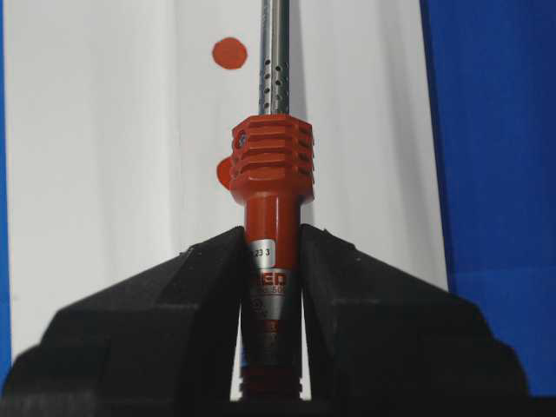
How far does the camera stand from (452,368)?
7.4cm

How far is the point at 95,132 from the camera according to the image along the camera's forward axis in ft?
0.94

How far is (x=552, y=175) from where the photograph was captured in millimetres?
333

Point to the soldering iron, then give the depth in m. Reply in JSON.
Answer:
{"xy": [272, 166], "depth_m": 0.154}

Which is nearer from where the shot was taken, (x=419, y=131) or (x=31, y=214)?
(x=31, y=214)

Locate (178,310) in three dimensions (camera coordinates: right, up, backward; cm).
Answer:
(-1.4, -1.4, -8.2)

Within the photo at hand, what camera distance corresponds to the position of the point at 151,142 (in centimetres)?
29.2

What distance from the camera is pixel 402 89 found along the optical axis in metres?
0.32

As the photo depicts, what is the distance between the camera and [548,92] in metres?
0.34

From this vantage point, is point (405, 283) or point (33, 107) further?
point (33, 107)

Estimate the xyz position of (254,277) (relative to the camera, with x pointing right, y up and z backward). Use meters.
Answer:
(-0.005, -0.016, -0.148)

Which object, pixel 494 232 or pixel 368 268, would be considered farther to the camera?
pixel 494 232

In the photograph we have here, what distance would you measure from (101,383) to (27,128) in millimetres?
246

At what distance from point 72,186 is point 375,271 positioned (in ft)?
0.71

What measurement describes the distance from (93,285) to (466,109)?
22.9 centimetres

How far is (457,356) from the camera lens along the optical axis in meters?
0.07

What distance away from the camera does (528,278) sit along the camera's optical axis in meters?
0.32
